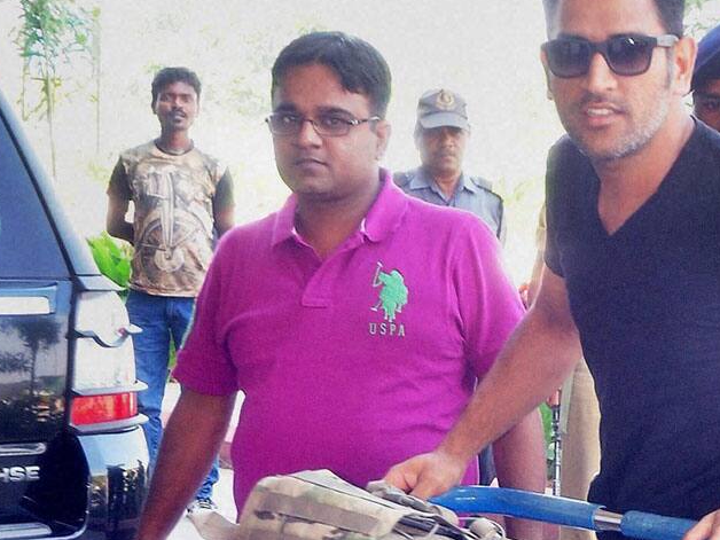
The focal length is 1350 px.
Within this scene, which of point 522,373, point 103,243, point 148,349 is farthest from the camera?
point 103,243

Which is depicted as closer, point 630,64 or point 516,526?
point 630,64

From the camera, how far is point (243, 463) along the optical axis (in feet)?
9.05

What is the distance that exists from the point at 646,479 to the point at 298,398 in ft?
2.69

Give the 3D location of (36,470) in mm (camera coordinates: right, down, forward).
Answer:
(-759, 470, 3162)

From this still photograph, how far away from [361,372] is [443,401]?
18cm

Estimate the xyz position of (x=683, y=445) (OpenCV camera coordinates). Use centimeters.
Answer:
(48, 26, 199)

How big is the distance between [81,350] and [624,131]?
171 centimetres

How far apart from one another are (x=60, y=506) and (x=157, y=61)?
12770 millimetres

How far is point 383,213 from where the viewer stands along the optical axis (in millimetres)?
2786

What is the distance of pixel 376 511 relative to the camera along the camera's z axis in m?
1.48

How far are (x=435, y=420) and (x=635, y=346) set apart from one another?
689mm

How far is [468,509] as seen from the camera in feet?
6.73

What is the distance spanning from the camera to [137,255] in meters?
6.88

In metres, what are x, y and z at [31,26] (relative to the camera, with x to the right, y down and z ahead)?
(-3.40, -2.51, 14.07)

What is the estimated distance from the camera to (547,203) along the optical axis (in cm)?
228

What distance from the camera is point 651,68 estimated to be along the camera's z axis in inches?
76.5

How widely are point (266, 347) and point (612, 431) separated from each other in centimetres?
84

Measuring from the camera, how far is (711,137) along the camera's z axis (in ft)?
6.72

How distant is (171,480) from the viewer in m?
2.84

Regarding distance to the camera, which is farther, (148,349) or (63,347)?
(148,349)

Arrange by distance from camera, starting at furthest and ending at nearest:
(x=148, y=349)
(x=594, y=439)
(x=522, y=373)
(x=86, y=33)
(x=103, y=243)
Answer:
1. (x=86, y=33)
2. (x=103, y=243)
3. (x=148, y=349)
4. (x=594, y=439)
5. (x=522, y=373)

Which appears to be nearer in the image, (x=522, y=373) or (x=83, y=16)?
(x=522, y=373)
